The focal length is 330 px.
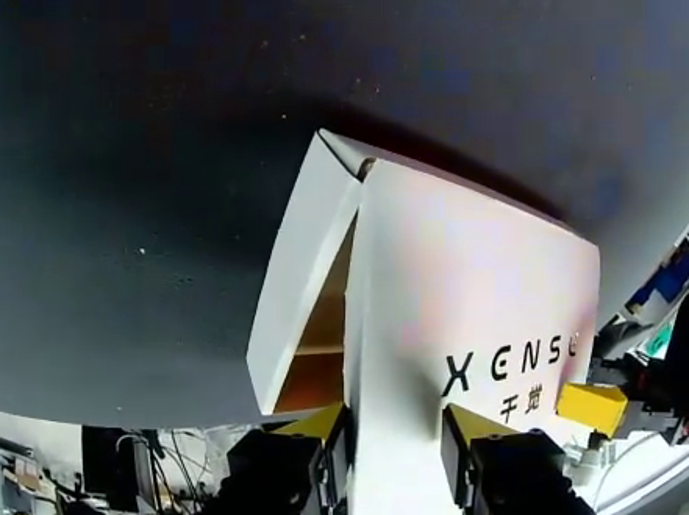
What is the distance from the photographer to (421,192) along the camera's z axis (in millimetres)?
91

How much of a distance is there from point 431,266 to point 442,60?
86 millimetres

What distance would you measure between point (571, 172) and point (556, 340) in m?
0.117

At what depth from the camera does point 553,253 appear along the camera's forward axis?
12.9cm

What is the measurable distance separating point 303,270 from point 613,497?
5.729 meters

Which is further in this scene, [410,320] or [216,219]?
[216,219]

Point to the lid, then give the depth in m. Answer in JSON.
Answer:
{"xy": [474, 297], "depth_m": 0.102}

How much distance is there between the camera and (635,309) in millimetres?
2909

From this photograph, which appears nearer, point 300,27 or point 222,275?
point 300,27

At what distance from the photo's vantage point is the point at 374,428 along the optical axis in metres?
0.086

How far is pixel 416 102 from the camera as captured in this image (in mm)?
123

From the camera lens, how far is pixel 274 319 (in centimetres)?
12.7

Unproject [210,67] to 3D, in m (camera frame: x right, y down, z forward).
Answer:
(-0.047, -0.064, 0.091)

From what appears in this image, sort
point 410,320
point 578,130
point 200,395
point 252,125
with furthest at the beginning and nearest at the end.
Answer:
point 200,395 > point 578,130 > point 252,125 > point 410,320

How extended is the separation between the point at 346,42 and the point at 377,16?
0.015m

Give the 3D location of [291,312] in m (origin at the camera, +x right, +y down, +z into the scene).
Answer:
(-0.018, 0.019, 0.111)

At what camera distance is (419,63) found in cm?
11.1

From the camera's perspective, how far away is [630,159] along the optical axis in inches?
7.40
